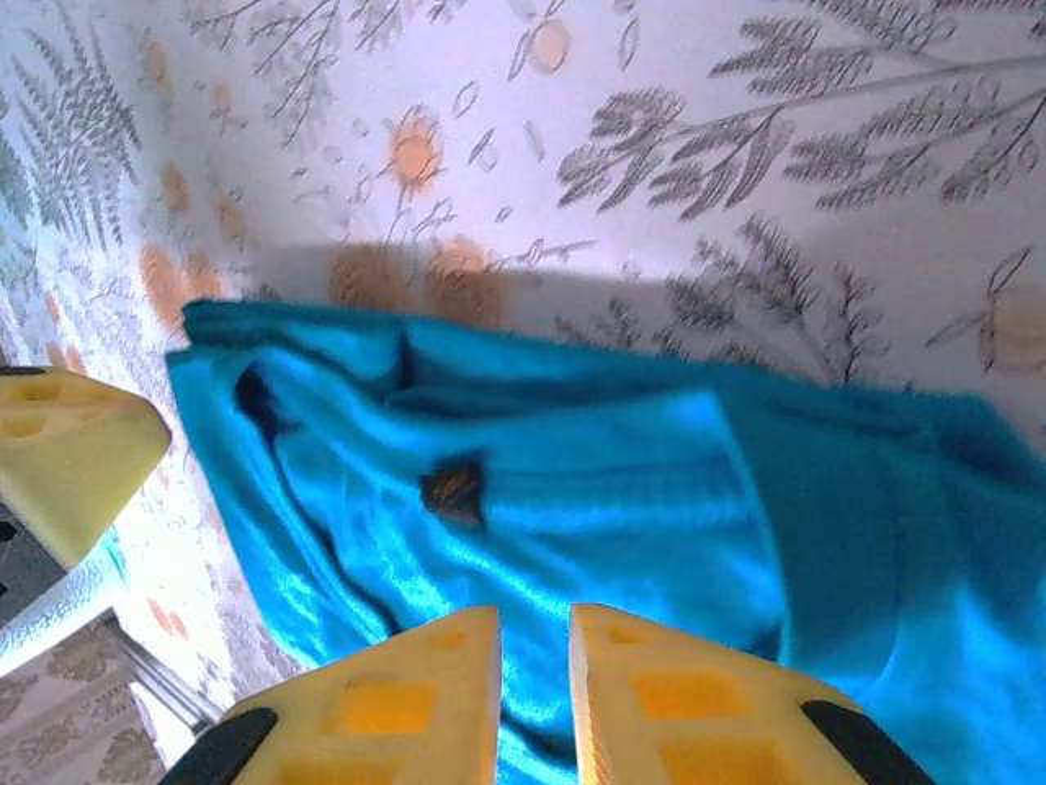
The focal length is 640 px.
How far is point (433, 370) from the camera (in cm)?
16.0
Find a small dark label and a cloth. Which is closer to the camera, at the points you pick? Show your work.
Small dark label: at (451, 489), depth: about 14.2 cm
Cloth: at (847, 535), depth: about 10.2 cm
Compare the depths: 10.2 < 14.2
Closer to the camera: cloth
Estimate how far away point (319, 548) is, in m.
0.203
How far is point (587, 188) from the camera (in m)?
0.136
